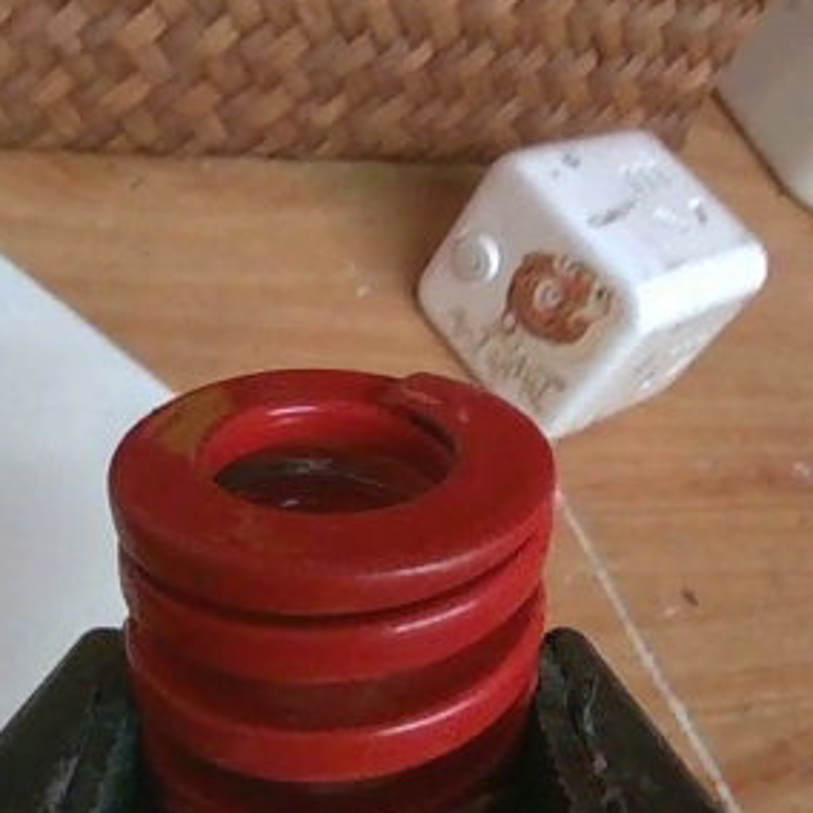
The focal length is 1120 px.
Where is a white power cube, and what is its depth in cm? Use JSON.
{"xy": [591, 270], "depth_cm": 25.5}
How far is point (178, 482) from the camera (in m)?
0.073
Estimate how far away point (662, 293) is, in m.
0.252
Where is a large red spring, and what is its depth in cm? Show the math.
Pixel: (330, 533)
Edge pixels: (133, 668), (533, 668)
Size in pixels = 533 - 133 = 400 px
True size: about 2.6 cm
Distance from the camera = focal length * true size / size in pixels = 1120 * 2.6 / 400 = 7.3 cm
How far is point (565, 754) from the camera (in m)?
0.070
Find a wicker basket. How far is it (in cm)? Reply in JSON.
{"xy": [167, 4], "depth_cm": 26.0}
